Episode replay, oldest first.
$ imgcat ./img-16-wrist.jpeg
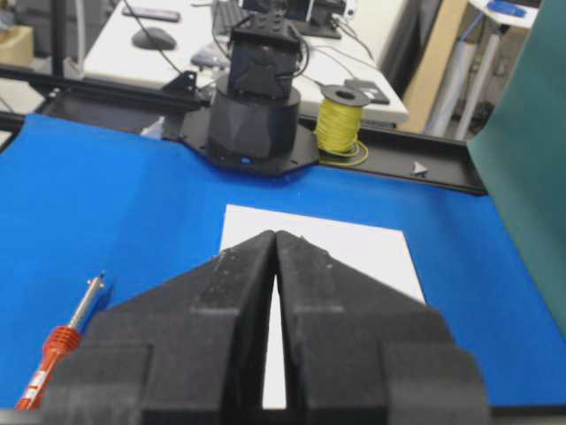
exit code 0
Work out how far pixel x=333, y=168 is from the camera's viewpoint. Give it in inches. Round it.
Approximately 30 inches.

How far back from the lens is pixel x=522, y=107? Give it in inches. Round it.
Approximately 26 inches.

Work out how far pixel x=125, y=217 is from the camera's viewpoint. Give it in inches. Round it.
Approximately 23 inches.

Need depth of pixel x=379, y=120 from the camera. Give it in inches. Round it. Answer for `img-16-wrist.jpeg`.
Approximately 46 inches.

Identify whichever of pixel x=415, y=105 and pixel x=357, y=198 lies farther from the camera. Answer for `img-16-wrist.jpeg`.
Pixel x=415, y=105.

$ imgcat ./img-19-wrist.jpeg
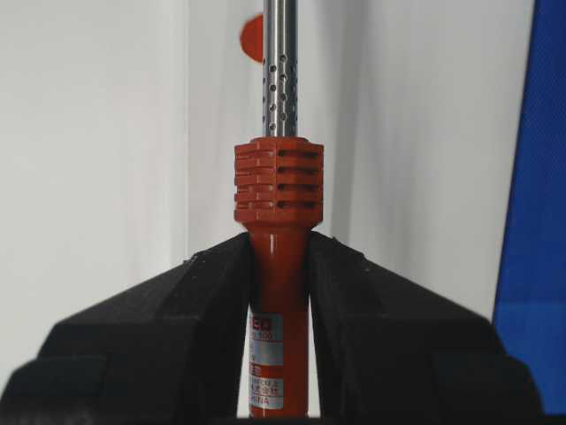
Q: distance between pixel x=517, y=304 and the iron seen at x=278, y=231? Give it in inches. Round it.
Approximately 6 inches.

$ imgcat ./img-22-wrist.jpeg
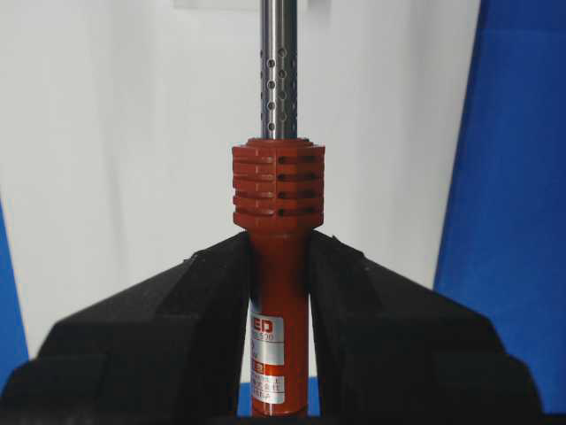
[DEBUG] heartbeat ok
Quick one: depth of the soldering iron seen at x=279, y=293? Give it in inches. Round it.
Approximately 6 inches.

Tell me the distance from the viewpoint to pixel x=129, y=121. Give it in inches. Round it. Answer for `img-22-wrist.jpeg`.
Approximately 10 inches.

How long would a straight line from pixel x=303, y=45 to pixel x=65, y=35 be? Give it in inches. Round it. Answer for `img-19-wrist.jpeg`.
Approximately 3 inches.

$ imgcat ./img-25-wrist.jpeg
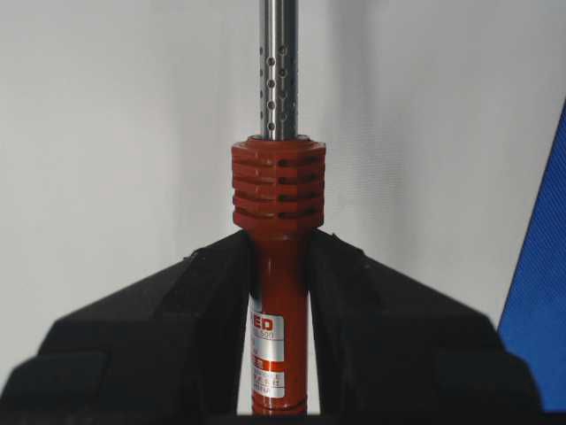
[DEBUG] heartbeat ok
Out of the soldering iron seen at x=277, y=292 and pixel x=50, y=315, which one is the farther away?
Pixel x=50, y=315.

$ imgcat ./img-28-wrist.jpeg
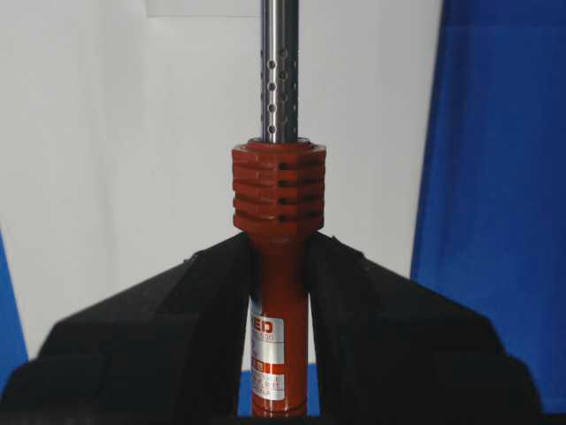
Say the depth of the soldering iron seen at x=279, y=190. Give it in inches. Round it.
Approximately 6 inches.

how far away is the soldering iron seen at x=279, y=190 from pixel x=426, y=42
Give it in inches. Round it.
Approximately 7 inches.

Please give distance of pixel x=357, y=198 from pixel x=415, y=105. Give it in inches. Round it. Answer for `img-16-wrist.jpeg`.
Approximately 69 inches.

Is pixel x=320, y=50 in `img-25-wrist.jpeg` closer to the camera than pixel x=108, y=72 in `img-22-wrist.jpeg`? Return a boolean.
True

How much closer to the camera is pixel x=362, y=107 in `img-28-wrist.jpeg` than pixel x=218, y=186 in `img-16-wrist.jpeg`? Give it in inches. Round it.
15 inches.

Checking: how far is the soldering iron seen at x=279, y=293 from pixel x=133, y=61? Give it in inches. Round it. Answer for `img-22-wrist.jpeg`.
Approximately 6 inches.

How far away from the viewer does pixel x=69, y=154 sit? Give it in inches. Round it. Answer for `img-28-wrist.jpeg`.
Approximately 11 inches.

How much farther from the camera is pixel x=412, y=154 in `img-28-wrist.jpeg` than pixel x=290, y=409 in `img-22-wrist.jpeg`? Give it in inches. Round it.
6 inches.

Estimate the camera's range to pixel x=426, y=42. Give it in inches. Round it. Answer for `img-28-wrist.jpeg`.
Approximately 11 inches.

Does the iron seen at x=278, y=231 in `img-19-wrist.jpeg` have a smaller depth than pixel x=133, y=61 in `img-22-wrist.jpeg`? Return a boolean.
True

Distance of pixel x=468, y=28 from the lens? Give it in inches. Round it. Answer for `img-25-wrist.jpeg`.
Approximately 8 inches.

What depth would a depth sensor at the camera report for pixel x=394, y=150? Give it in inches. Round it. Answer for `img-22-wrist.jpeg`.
Approximately 11 inches.

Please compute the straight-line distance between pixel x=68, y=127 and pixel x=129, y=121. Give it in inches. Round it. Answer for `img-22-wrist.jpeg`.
Approximately 1 inch.

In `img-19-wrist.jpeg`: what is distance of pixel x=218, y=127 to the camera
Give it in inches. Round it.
Approximately 8 inches.

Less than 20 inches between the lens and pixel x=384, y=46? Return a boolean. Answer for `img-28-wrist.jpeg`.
True

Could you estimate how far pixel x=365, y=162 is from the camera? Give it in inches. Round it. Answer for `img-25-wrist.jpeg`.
Approximately 8 inches.

